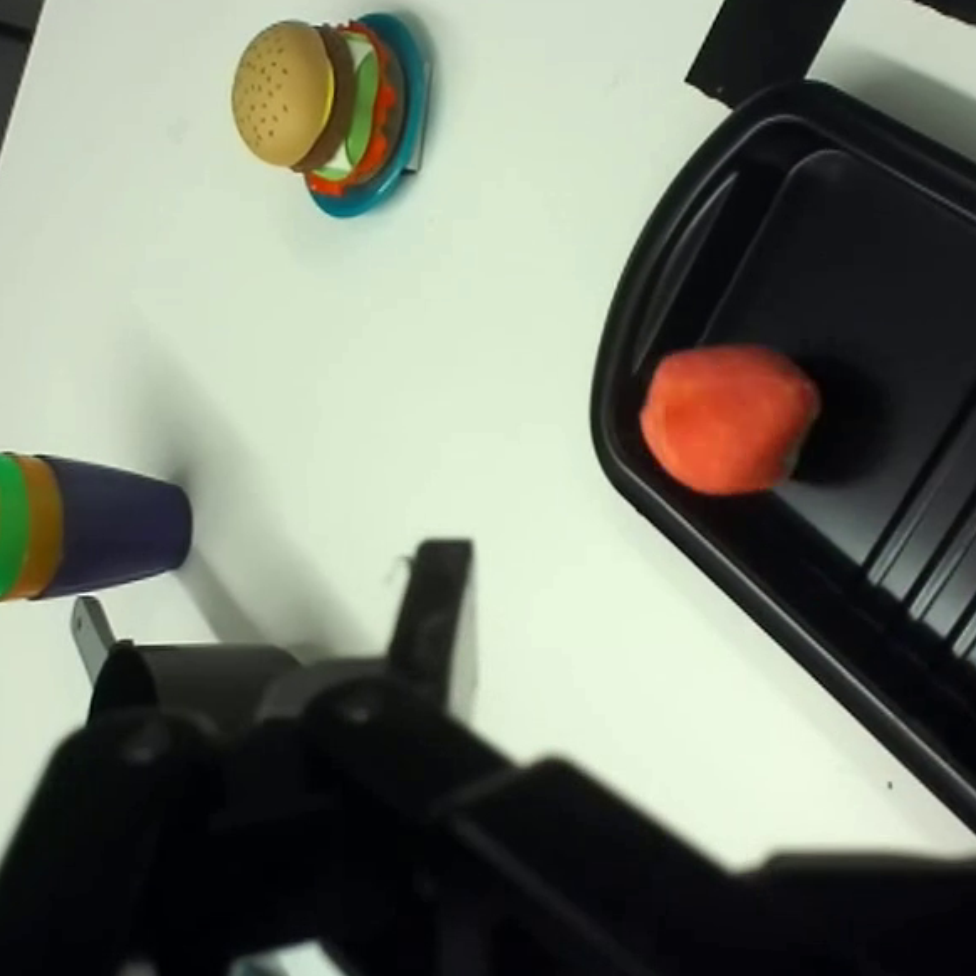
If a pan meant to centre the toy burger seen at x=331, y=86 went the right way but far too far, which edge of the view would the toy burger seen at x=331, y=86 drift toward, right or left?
right
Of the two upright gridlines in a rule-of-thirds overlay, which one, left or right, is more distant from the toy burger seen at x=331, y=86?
right
